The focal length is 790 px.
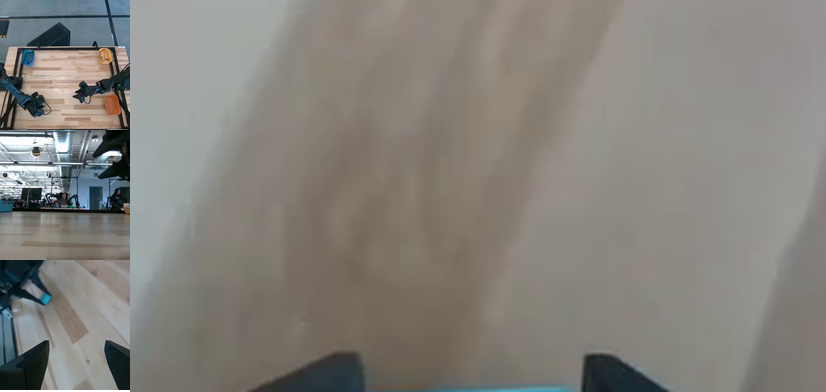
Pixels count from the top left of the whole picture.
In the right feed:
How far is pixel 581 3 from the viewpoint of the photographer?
0.454 feet

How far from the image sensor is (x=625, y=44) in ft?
0.456

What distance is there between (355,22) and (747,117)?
69 millimetres

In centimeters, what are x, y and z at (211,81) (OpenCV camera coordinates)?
(-4.1, -1.8, 12.0)

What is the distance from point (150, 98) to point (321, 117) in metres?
0.026

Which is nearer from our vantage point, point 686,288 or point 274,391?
point 274,391

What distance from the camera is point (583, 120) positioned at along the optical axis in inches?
5.29

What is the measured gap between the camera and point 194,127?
118 mm

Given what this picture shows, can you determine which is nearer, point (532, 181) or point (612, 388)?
point (612, 388)

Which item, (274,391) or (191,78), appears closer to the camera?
(274,391)

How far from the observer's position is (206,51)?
0.120 m

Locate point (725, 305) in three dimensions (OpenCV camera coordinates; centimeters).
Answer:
(4.1, 1.8, 13.5)

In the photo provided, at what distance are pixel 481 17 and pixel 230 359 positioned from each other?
68 millimetres

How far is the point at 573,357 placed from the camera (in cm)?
12.7

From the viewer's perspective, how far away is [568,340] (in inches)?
5.00

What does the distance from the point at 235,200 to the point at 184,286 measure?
1.5 cm

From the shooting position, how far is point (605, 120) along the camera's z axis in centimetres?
13.5

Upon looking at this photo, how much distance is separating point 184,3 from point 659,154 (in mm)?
81

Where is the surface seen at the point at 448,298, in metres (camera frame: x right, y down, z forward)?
(-0.005, 0.016, 0.123)

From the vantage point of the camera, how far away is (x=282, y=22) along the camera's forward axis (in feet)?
0.408
